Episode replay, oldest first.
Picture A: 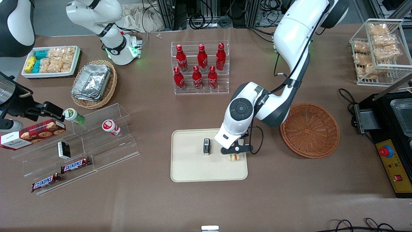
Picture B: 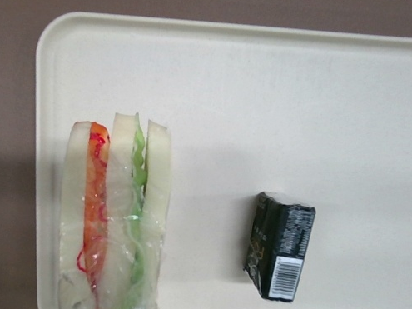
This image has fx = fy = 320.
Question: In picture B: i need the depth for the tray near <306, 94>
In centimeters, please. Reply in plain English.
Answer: The tray near <306, 94> sits 26.5 cm from the camera.

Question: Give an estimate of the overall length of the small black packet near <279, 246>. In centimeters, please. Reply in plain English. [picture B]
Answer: Judging from the image, the small black packet near <279, 246> is about 7.5 cm long.

